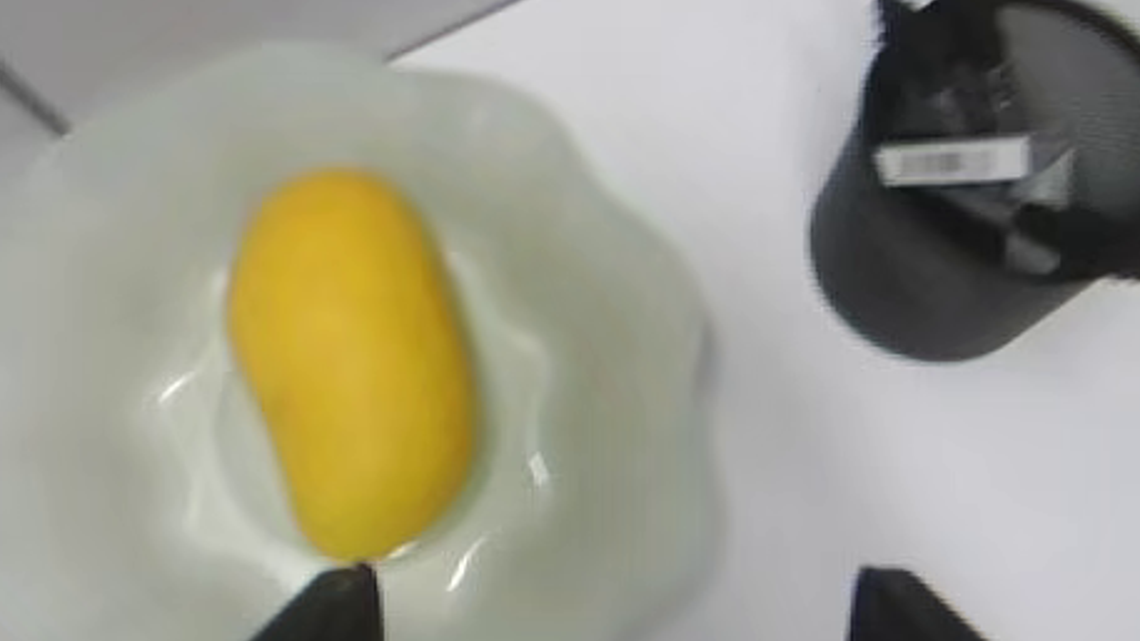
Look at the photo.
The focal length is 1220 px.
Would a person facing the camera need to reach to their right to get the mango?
yes
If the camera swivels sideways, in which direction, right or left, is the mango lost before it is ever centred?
right
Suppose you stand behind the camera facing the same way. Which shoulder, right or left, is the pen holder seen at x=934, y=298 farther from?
left
